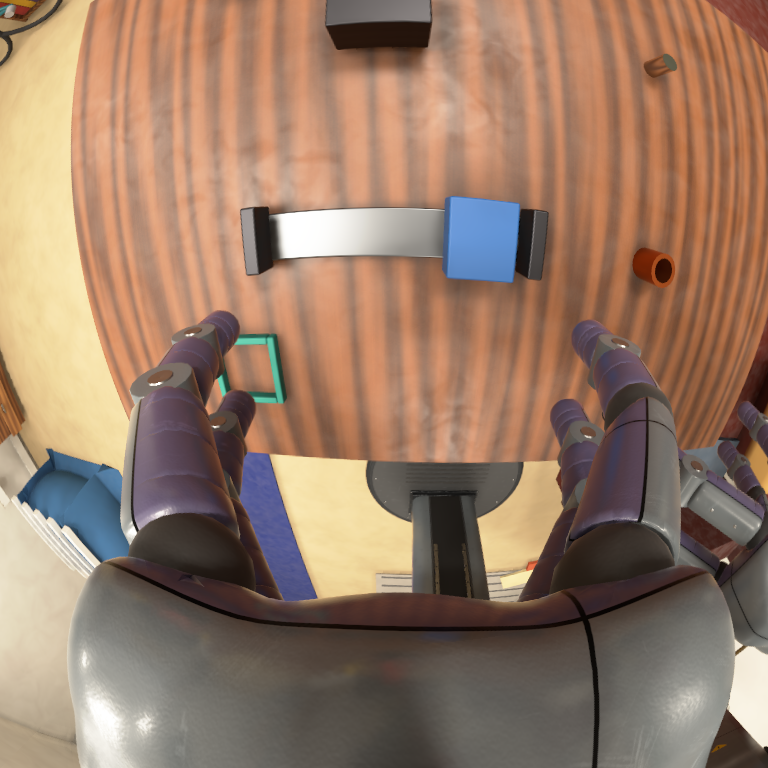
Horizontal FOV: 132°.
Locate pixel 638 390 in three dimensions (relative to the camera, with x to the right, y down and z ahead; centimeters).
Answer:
(7.2, 0.2, 7.5)

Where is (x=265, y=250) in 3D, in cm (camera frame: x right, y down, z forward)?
(-10.5, -11.9, 26.7)

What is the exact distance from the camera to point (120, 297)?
313 millimetres

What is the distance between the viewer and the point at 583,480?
0.342 ft

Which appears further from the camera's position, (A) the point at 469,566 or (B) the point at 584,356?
(A) the point at 469,566

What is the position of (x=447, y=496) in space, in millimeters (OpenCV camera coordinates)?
(237, 420, 1179)

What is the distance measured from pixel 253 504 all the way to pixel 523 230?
6.125ft

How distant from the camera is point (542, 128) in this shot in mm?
213

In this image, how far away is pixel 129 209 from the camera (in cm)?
25.9

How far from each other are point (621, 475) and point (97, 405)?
2.249m

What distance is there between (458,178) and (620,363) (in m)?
0.232

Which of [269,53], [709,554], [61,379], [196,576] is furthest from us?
[61,379]

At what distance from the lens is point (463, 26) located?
166 mm

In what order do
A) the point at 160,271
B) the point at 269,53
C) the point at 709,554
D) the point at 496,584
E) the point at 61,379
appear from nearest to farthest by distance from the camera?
1. the point at 709,554
2. the point at 269,53
3. the point at 160,271
4. the point at 61,379
5. the point at 496,584

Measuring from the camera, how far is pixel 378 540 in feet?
5.935

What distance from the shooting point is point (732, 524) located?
0.294 ft

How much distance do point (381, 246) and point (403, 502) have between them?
1127mm

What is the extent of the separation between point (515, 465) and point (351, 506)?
0.912 metres

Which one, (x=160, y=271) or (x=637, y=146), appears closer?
(x=637, y=146)

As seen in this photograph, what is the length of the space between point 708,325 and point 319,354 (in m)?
0.498

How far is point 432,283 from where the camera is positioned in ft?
0.976

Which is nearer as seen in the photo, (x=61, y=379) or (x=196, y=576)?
(x=196, y=576)

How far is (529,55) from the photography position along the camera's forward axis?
0.174 metres
